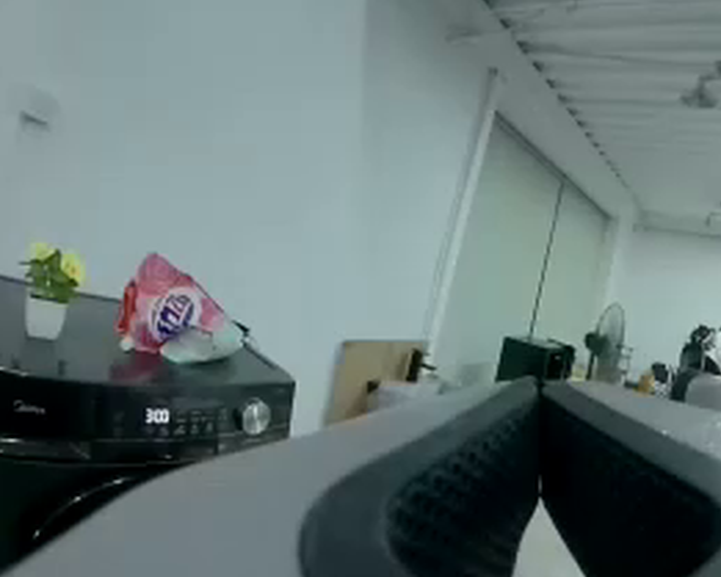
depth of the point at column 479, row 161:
94.3 inches
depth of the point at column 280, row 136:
62.8 inches
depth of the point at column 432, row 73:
78.5 inches
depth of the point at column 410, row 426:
3.7 inches
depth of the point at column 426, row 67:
77.2 inches
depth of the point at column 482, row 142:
93.5 inches
